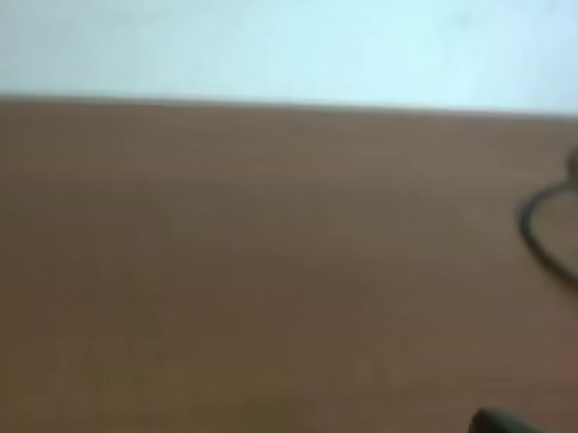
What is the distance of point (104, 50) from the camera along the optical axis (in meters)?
0.590

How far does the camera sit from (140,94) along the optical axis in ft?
2.053

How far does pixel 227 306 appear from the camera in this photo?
39.8cm

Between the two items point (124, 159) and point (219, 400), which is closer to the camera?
point (219, 400)

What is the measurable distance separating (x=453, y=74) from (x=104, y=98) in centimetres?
36.7

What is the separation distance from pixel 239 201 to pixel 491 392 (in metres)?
0.216

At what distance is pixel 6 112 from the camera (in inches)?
21.37

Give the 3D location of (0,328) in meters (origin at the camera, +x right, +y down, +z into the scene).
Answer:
(-0.161, 0.064, 0.341)

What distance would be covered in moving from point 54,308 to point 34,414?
0.076 metres

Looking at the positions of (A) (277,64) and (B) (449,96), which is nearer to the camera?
(A) (277,64)

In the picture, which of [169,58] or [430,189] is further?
[169,58]

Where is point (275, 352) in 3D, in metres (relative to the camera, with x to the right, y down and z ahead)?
(-0.009, 0.078, 0.378)

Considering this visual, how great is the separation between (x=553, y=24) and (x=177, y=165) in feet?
1.422

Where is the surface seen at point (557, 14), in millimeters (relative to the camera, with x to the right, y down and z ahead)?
(266, -205, 712)

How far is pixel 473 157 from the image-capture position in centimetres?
64.4

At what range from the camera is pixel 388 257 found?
1.577 feet

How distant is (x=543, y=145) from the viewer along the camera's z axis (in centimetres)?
69.6

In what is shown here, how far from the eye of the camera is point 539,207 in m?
0.590

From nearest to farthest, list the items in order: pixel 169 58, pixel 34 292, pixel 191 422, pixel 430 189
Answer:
pixel 191 422 < pixel 34 292 < pixel 430 189 < pixel 169 58

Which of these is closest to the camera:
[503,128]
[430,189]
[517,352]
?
[517,352]

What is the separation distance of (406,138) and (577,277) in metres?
0.209

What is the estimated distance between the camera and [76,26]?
0.569 m

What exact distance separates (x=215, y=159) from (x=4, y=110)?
19.7 cm
